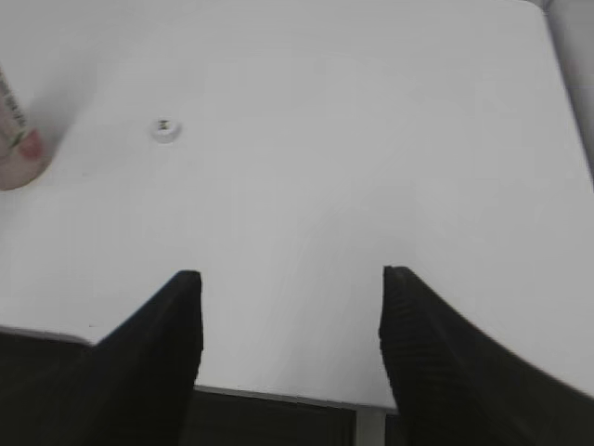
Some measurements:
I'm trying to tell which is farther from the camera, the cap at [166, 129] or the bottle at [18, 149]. cap
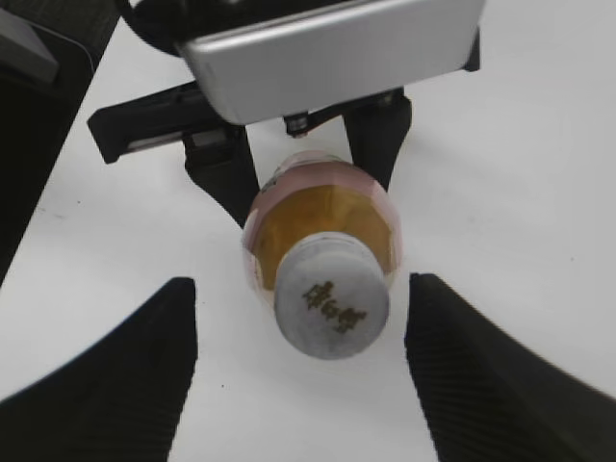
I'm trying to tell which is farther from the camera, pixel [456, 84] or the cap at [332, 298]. pixel [456, 84]
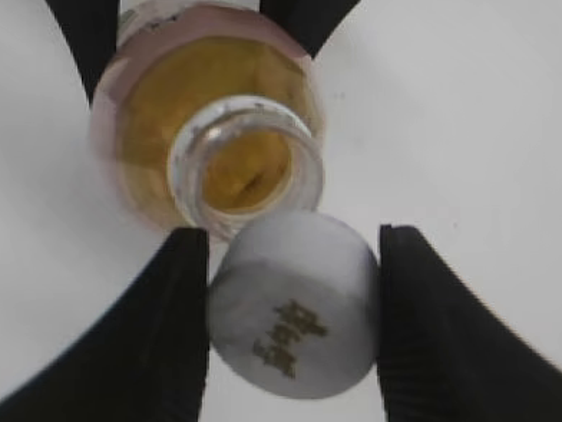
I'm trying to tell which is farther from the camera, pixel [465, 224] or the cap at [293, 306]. pixel [465, 224]
